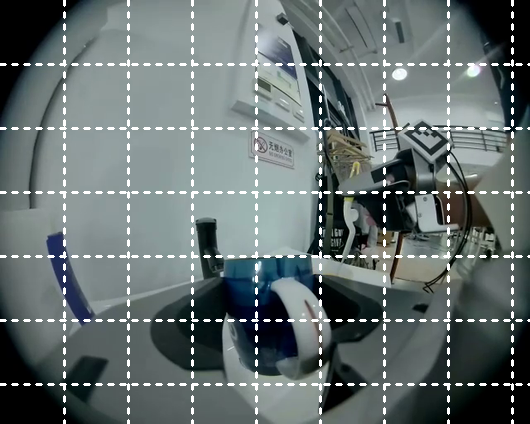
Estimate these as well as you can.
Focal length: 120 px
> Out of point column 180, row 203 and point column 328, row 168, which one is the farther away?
point column 328, row 168
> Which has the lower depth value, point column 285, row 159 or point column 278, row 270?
point column 278, row 270
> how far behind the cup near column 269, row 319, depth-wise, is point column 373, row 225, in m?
0.096 m
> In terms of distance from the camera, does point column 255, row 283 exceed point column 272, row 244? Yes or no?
no
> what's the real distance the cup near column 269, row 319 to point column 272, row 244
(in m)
0.425 m
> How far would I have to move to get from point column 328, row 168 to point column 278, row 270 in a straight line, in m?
0.672 m
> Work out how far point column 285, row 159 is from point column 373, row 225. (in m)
0.459 m
